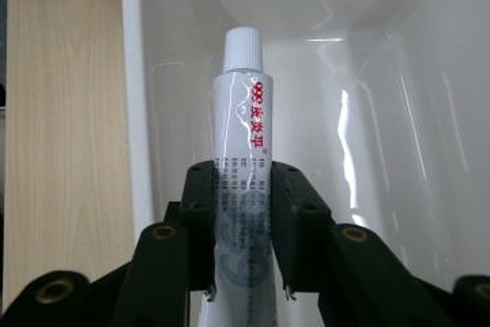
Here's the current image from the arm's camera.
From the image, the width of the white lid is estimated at 14 mm.
